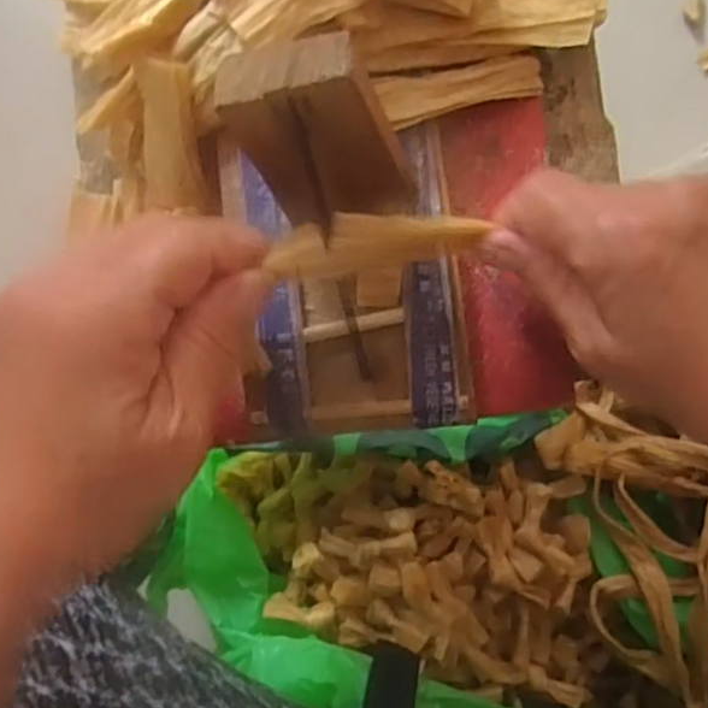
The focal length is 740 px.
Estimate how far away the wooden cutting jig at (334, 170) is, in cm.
25.4
